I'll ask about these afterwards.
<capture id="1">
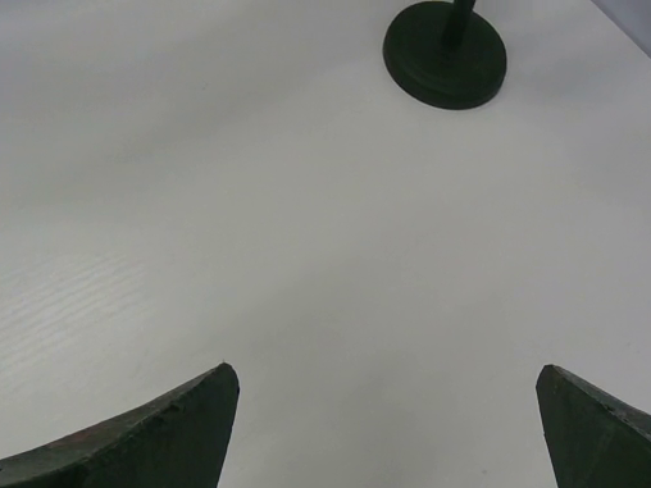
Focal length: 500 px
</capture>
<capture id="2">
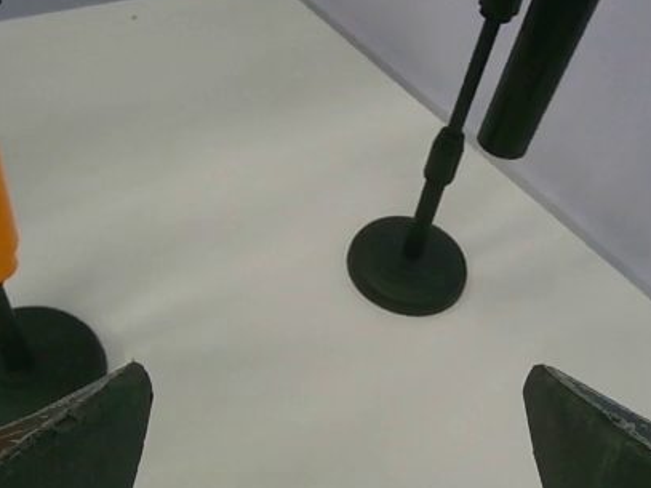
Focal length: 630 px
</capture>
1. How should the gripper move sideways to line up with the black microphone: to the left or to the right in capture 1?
Right.
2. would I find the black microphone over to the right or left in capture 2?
Right.
